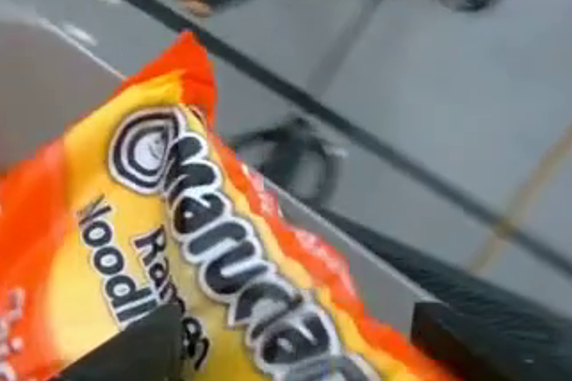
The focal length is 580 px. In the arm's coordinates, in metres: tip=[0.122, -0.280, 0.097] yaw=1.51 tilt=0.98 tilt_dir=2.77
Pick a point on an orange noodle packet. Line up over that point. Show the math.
Orange noodle packet: at (202, 314)
Where the gripper would land: (293, 324)
Offset right in the image ≈ -0.022 m
Offset up in the image ≈ -0.004 m
Image right, in the arm's axes = (cos(yaw), sin(yaw)) = (cos(1.51), sin(1.51)) = (0.061, 0.998)
Image up, in the arm's axes = (-sin(yaw), cos(yaw)) = (-0.998, 0.061)
Move = offset right * image right + offset up * image up = -0.022 * (0.061, 0.998) + (-0.004) * (-0.998, 0.061) = (0.003, -0.022) m
New position = tip + move = (0.122, -0.280) + (0.003, -0.022) = (0.125, -0.302) m
Distance to move = sqrt(0.003^2 + (-0.022)^2) = 0.022 m
Lined up before moving (within 0.02 m)? 0.022 >= 0.02, so no
